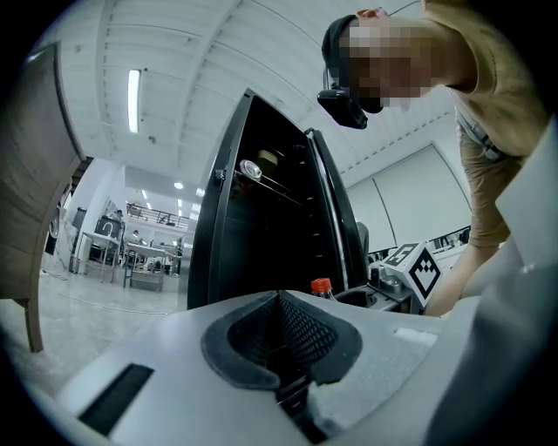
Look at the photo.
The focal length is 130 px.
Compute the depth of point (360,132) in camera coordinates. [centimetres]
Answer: 207
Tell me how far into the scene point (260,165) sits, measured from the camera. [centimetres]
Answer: 54
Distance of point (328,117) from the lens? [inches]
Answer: 72
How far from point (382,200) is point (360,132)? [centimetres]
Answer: 157
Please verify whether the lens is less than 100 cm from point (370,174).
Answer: No.
